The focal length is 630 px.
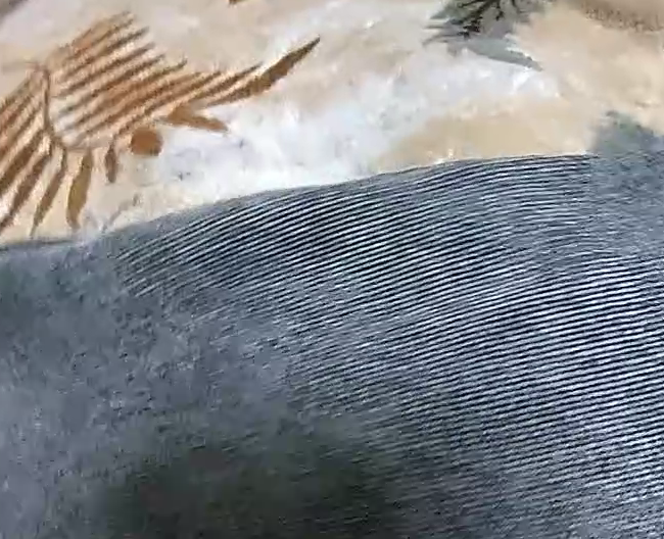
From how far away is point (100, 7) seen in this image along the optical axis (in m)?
0.310

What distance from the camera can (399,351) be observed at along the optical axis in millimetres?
114

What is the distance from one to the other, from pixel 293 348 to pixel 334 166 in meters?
0.068

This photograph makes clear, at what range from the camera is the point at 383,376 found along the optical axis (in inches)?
4.40

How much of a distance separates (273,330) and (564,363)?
56 mm

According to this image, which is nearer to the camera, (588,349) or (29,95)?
(588,349)

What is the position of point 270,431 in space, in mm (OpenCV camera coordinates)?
(-12, 29, 112)

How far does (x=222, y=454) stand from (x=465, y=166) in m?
0.079

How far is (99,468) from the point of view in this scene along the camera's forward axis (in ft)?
0.388

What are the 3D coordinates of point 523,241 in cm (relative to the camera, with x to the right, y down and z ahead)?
(3.7, -0.6, 12.0)

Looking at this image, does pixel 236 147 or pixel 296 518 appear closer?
pixel 296 518

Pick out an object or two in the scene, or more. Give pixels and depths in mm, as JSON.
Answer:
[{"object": "plush cream blanket", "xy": [537, 38], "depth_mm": 199}, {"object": "pants", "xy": [435, 415], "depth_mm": 105}]

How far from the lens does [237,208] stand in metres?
0.144

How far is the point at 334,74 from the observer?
0.657 feet

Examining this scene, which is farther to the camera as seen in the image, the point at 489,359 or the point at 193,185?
the point at 193,185

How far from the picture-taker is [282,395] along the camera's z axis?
0.116 metres

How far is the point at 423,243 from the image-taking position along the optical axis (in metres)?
0.125

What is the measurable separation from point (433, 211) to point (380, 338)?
1.20 inches
